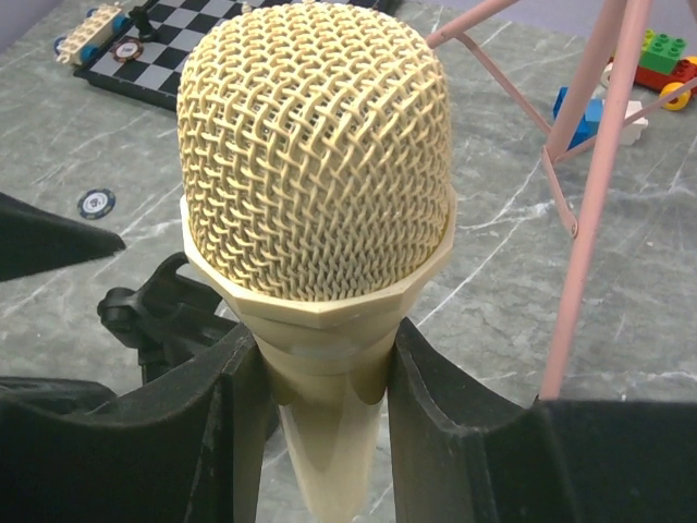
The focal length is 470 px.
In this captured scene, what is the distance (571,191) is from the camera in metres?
0.470

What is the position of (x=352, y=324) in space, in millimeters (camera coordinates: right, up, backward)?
(1, -11, -87)

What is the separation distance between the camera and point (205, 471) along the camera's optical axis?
0.234 ft

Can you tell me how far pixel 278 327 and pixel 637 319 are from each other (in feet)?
1.346

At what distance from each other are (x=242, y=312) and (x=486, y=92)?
532mm

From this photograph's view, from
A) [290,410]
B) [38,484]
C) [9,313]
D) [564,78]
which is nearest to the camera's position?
[38,484]

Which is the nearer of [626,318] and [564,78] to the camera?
[626,318]

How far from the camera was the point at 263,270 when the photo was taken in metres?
0.079

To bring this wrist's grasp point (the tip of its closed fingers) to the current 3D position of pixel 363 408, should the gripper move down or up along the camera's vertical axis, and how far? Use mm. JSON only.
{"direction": "down", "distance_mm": 20}

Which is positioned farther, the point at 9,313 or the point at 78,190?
the point at 78,190

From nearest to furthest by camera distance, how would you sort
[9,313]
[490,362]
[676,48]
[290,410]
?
1. [290,410]
2. [490,362]
3. [9,313]
4. [676,48]

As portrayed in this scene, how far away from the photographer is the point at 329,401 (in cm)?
11.4

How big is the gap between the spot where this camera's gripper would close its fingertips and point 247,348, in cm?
4.7

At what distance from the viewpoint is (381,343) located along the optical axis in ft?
0.332

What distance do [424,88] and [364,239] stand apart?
0.025 m

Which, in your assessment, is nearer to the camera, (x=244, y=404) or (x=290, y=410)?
(x=244, y=404)

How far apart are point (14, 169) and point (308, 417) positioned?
1.907 feet

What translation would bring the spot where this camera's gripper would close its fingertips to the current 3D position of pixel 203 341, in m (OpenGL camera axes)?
(-0.069, -0.023, -0.093)

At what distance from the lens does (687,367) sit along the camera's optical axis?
38.0cm

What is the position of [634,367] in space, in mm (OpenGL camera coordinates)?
(233, -87, -383)

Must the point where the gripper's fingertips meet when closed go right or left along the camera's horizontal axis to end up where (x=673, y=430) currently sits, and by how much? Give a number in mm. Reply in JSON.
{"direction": "right", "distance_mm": 28}

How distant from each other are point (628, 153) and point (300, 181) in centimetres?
52.3

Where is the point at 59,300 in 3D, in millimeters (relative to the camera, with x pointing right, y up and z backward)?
(-279, -37, -453)

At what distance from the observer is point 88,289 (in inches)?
17.99

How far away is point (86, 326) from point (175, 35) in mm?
388

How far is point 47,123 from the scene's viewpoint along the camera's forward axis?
573 mm

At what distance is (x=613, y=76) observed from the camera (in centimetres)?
28.4
